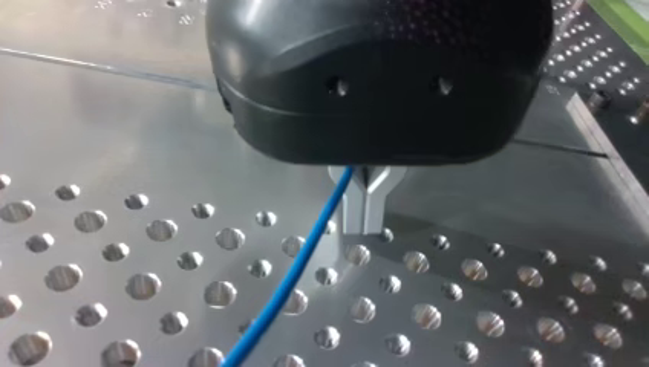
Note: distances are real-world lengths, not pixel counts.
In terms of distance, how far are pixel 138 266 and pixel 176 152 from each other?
0.050m

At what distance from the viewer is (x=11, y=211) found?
13.3cm

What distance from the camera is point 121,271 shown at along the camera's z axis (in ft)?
0.417

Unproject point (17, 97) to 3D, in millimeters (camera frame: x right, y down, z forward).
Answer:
(-113, -36, 168)

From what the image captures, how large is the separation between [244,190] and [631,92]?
0.828ft

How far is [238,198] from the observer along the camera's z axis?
155 mm

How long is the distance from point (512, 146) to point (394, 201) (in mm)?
77

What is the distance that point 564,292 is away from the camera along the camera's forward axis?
0.510 feet

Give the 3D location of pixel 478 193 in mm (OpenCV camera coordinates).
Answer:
(58, -2, 183)

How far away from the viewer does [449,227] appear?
0.547 ft

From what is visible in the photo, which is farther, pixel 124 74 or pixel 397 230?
pixel 124 74

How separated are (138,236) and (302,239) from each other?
0.160 ft

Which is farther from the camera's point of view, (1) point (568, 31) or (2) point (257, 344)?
(1) point (568, 31)

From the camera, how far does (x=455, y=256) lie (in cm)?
15.7

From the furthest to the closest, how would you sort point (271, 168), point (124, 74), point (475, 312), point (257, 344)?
point (124, 74), point (271, 168), point (475, 312), point (257, 344)

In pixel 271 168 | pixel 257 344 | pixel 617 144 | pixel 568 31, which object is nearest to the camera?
pixel 257 344

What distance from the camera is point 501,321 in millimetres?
142

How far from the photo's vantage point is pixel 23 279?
0.120 meters

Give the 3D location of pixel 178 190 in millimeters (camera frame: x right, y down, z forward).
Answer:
(-50, -3, 152)

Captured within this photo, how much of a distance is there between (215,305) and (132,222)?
0.038 meters

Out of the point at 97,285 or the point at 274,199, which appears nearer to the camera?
the point at 97,285

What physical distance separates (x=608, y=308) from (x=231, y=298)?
123 mm

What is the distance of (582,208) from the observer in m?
0.190
